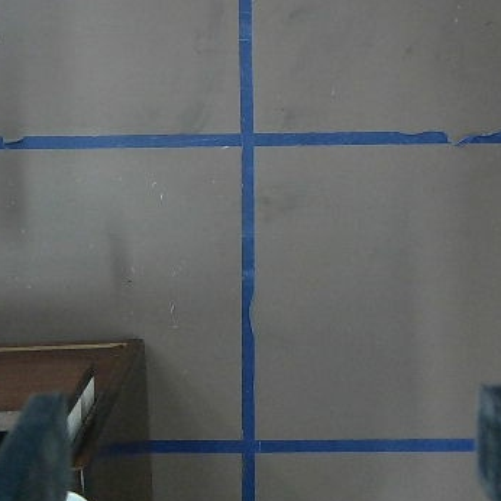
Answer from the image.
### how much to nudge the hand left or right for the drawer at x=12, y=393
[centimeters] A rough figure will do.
14 cm to the left

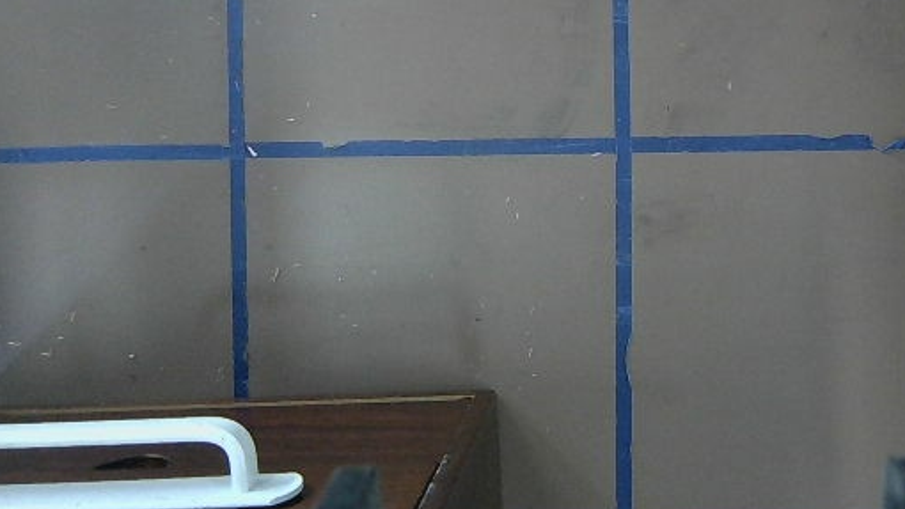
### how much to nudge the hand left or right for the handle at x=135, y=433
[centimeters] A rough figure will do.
22 cm to the left

